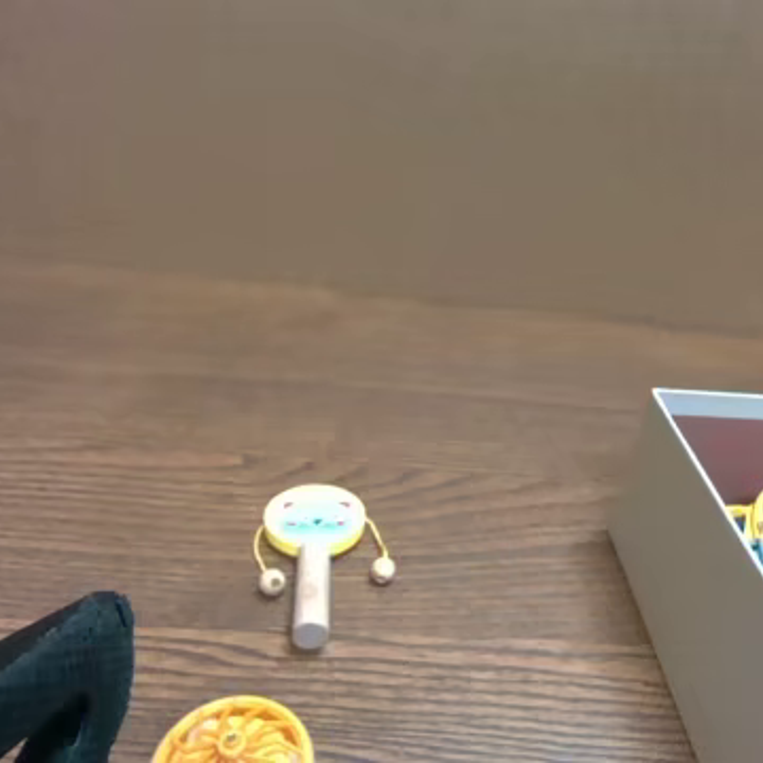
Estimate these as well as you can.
- A vertical line starts at the photo's centre and slides sideways. To reach a side edge without ever crossing the round yellow lattice toy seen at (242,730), which way should it slide, left or right?
- right
- If someone crossed the wooden handle over to the gripper's opposite side, would it move left or right as seen by the camera?
- right
- Dragging the round yellow lattice toy to the left in the image: away from the centre or toward the centre?
- away from the centre
